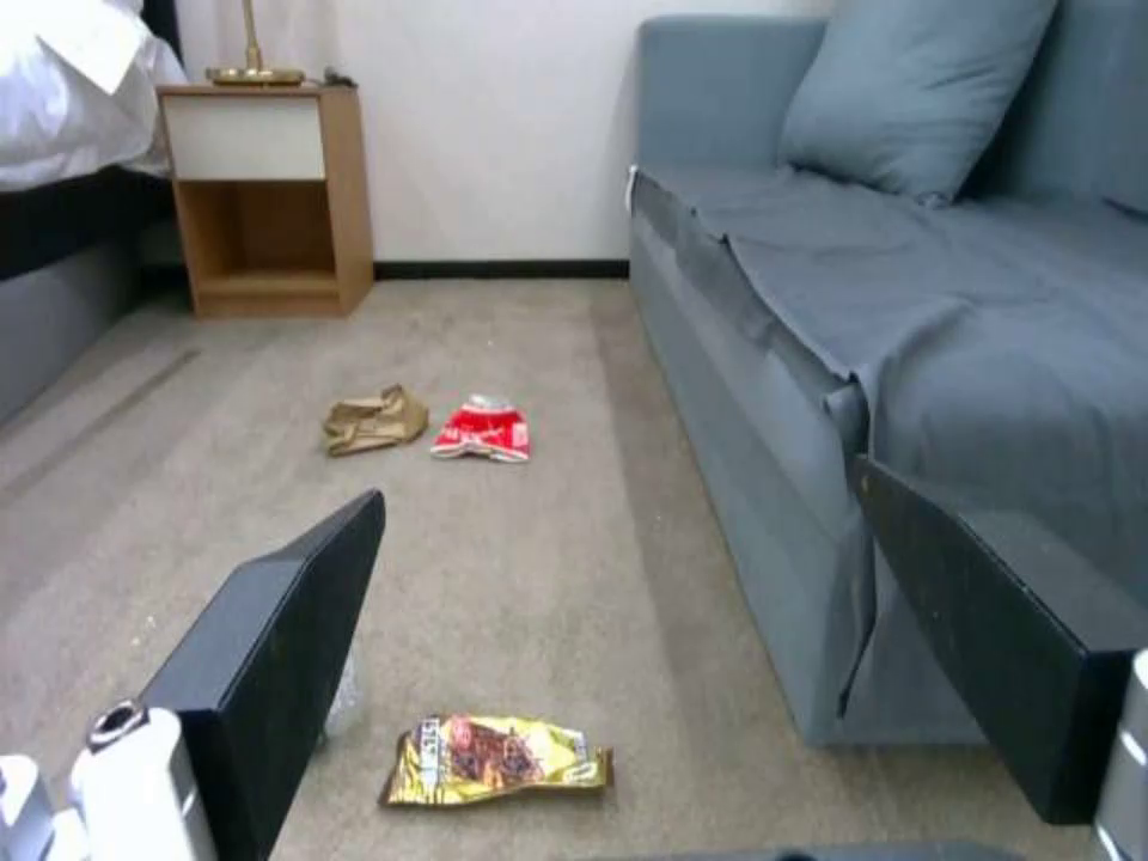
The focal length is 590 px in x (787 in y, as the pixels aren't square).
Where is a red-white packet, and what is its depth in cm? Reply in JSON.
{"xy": [482, 432], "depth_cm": 103.8}
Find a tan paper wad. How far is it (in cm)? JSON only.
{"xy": [372, 421], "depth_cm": 102.3}
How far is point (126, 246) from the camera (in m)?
1.615
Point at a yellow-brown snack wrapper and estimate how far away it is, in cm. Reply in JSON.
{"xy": [495, 758], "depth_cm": 54.0}
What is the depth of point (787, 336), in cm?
54.7
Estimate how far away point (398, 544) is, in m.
0.819
